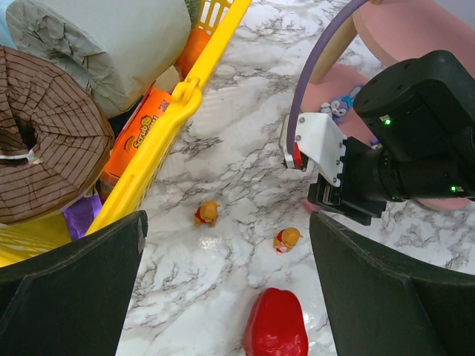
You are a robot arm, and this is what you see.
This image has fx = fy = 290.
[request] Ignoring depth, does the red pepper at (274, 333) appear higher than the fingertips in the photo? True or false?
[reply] false
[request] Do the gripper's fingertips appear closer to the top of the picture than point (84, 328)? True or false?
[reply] true
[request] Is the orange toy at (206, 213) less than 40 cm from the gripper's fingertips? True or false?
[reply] true
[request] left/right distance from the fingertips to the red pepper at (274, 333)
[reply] right: 4.7 cm
